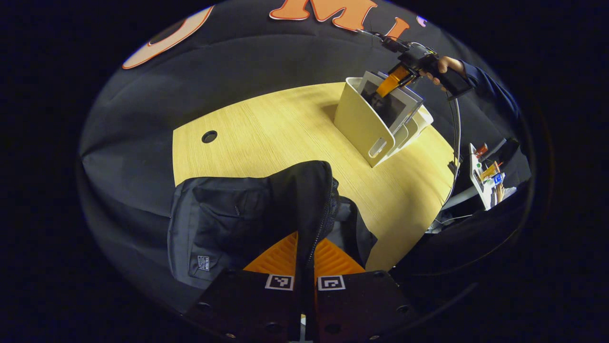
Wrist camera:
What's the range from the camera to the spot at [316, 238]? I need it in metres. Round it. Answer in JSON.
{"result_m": 0.12}
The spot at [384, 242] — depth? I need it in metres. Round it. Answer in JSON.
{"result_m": 0.32}
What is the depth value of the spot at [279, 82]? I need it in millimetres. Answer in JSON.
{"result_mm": 471}
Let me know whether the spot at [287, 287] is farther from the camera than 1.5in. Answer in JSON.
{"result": true}
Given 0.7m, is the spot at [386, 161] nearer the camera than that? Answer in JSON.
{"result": true}
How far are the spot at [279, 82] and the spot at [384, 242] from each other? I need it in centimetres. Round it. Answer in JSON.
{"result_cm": 69}
